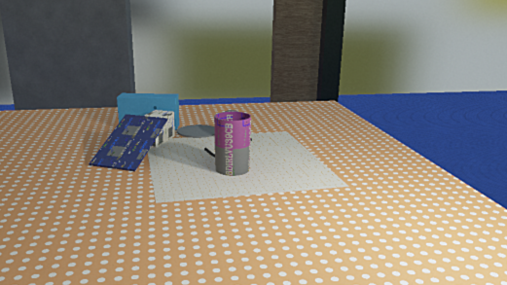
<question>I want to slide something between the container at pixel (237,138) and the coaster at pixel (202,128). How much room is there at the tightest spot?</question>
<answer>0.186 m</answer>
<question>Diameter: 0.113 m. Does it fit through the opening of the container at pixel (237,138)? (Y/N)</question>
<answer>N</answer>
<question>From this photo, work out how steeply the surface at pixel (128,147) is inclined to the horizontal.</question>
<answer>23°</answer>
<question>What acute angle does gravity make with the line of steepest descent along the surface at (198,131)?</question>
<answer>89°</answer>
